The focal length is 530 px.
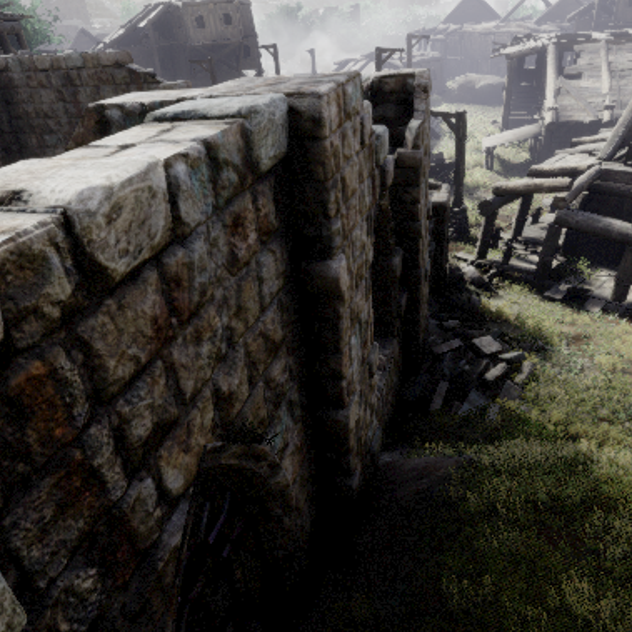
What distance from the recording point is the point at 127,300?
2546mm

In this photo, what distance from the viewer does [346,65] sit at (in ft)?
178

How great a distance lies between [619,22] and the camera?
3581cm

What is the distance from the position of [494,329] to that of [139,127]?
12.5 meters

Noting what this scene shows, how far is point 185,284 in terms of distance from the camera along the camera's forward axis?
9.87 feet

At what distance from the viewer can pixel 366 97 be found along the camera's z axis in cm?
971

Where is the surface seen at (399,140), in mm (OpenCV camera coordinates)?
(1550, -3259, 9709)

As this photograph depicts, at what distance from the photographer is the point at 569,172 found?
17.3m

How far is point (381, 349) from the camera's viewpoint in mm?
9716

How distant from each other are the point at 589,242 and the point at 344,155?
609 inches

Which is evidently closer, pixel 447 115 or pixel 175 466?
pixel 175 466

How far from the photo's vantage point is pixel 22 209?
7.12 ft

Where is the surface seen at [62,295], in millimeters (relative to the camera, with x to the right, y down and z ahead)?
(-1016, -86, 2163)

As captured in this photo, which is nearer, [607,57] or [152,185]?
[152,185]

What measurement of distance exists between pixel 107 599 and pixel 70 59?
1720 cm

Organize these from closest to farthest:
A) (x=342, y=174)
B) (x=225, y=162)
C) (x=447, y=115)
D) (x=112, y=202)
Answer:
(x=112, y=202), (x=225, y=162), (x=342, y=174), (x=447, y=115)

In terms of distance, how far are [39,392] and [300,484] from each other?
3575 millimetres

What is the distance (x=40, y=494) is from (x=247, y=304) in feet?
6.22

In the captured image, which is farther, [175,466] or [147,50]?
[147,50]

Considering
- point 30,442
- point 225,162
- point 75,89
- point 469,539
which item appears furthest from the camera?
point 75,89

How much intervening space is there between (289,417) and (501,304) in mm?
12605

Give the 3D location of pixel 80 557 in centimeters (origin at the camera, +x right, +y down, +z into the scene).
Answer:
(-104, 106, 243)

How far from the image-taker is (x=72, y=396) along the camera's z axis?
7.46 feet
